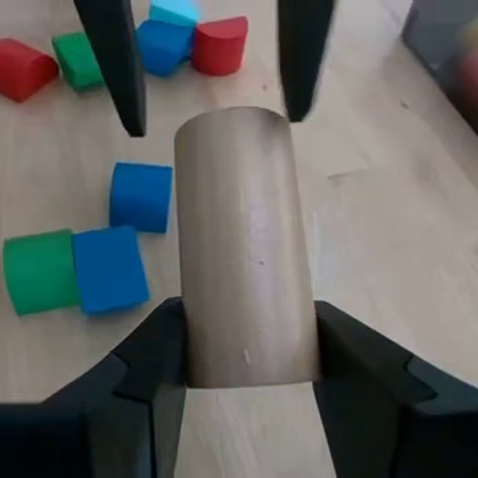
Direction check: does moving the green block at 39,267 to the tan cylinder mean going left or right in the image?
right
Is the measured width of the blue block at 106,254 below 1.7 centimetres?
no
which way does the tan cylinder need to move to get to the blue block at 106,254? left or right?
left
